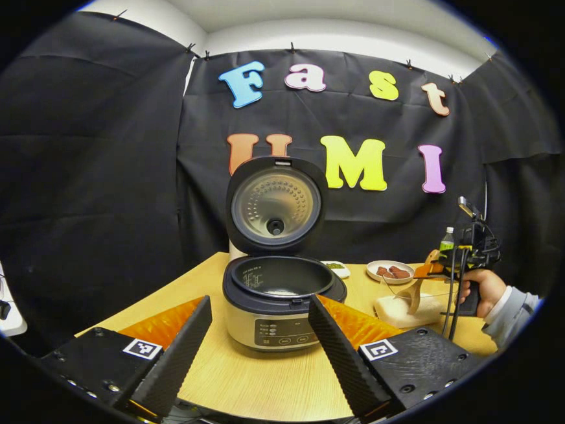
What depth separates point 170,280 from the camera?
0.907 m

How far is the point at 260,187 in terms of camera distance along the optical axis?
418mm

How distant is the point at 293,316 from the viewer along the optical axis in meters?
0.266

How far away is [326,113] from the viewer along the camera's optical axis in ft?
3.160

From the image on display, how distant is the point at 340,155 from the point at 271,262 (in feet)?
2.517

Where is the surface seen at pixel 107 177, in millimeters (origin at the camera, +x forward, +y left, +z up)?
(604, 707, 156)

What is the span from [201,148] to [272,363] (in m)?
1.024

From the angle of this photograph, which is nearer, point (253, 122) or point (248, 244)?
point (248, 244)

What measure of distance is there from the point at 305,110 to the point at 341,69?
17.06 inches

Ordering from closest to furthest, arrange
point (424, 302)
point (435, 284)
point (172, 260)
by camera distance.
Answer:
1. point (424, 302)
2. point (435, 284)
3. point (172, 260)

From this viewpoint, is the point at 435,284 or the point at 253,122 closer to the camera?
the point at 435,284

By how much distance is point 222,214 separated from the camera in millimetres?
958

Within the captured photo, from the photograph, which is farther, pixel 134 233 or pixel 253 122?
pixel 253 122

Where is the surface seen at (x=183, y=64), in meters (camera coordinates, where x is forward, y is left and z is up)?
(0.814, 0.569, 1.000)

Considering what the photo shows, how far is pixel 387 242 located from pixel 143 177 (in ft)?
4.107

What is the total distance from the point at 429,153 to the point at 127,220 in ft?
5.141

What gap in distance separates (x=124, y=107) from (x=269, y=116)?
73.1 centimetres

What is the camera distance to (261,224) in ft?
1.487

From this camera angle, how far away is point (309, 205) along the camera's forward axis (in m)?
0.450

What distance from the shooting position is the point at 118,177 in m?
0.653

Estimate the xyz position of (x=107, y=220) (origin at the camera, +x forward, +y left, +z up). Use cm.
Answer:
(61.8, 71.1, -4.1)

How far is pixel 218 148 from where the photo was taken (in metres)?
0.953

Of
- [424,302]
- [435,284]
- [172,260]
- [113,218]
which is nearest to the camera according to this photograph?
[424,302]
